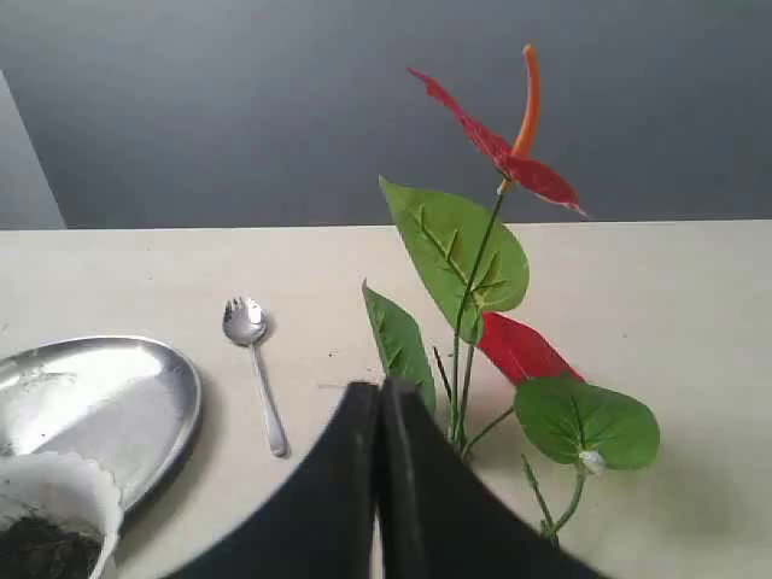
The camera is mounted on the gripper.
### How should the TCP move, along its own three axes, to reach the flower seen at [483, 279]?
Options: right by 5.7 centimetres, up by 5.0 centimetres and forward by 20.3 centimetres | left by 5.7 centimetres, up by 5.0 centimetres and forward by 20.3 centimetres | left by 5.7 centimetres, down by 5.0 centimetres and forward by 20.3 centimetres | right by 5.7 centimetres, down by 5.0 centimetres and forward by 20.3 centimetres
right by 5.7 centimetres, down by 5.0 centimetres and forward by 20.3 centimetres

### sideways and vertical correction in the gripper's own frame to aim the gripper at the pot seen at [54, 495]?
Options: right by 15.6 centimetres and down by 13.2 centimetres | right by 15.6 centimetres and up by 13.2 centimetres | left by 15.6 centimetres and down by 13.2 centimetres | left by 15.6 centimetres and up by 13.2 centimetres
left by 15.6 centimetres and down by 13.2 centimetres

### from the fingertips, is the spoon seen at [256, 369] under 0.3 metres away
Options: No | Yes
No

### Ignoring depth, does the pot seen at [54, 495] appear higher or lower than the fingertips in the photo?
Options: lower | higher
lower

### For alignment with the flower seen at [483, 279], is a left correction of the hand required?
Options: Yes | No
No

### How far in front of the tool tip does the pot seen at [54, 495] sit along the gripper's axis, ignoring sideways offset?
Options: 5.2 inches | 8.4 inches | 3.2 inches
5.2 inches

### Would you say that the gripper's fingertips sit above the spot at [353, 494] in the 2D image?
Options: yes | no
yes

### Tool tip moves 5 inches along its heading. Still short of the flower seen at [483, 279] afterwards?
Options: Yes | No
Yes

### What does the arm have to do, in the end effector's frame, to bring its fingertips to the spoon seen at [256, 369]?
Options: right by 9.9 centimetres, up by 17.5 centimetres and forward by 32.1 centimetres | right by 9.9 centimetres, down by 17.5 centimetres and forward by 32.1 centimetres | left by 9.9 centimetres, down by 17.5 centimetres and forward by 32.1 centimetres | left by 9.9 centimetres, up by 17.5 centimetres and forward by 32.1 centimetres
left by 9.9 centimetres, down by 17.5 centimetres and forward by 32.1 centimetres

